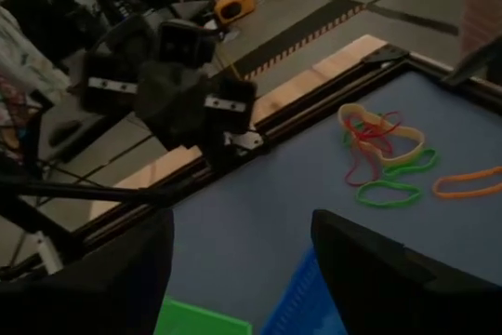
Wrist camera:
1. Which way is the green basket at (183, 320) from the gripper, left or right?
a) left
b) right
a)
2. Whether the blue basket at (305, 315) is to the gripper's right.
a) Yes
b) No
a)
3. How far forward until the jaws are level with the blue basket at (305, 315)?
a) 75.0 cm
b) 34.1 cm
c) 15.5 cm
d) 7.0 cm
c)
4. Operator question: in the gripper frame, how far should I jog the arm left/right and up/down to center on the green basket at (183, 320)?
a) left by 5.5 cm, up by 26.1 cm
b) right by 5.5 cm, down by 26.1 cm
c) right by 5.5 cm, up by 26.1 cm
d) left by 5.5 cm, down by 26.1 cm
d)
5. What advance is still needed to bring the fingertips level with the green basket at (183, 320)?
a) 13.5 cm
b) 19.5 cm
b)
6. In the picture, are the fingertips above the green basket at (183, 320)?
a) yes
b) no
a)
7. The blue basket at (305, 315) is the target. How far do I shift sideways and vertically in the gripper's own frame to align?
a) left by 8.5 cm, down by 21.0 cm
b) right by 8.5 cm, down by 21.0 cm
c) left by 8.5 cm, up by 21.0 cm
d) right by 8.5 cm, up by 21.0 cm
b)
